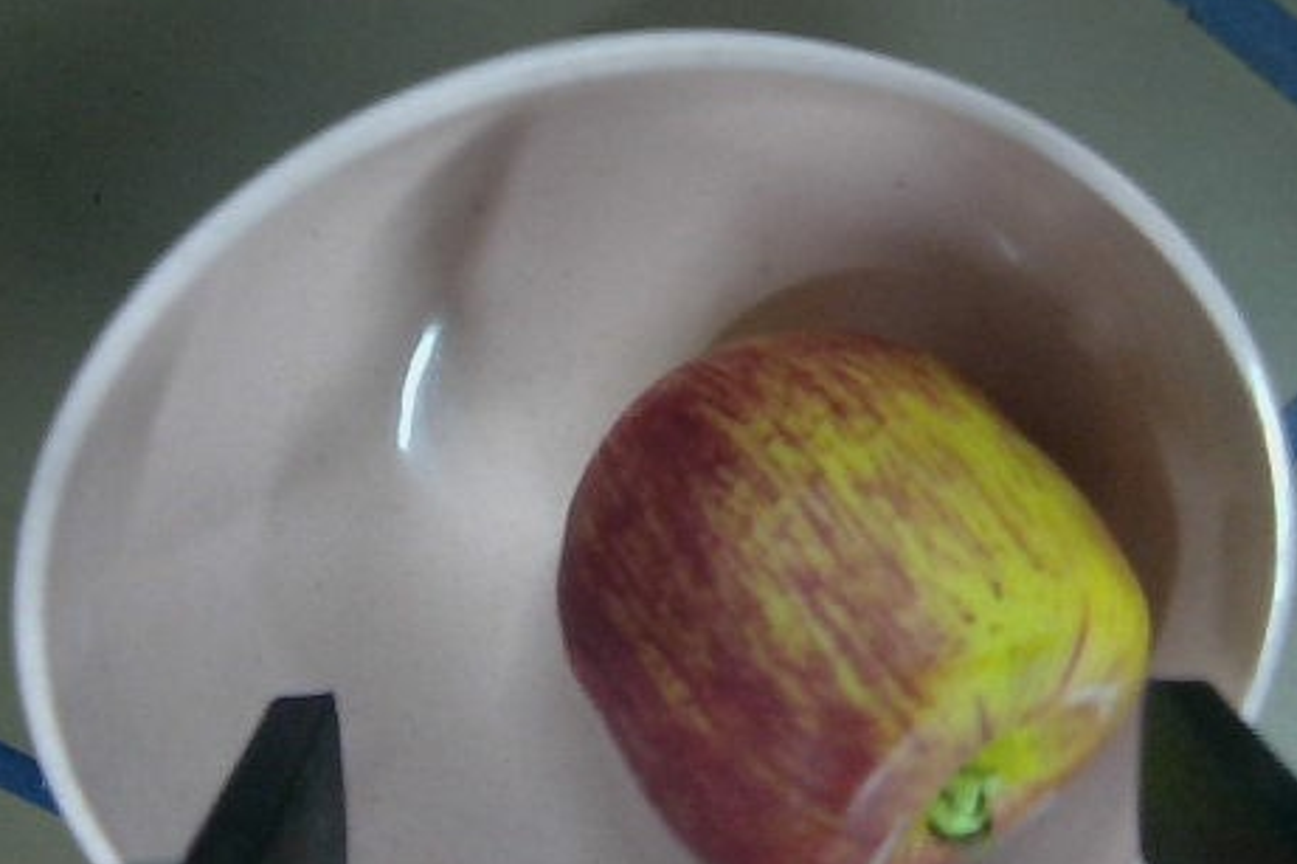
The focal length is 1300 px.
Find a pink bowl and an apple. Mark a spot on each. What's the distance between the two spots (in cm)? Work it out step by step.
Pink bowl: pixel (282, 499), depth: about 19.9 cm
Apple: pixel (848, 612), depth: about 15.4 cm
Gap across the image: about 7.9 cm
Depth gap = 19.9 - 15.4 = 4.5 cm
Straight-line distance = sqrt(gap across the image^2 + depth gap^2) = sqrt(7.9^2 + 4.5^2) = 9.1 cm
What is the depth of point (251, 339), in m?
0.189
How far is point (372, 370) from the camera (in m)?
0.203
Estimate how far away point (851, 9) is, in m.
0.200
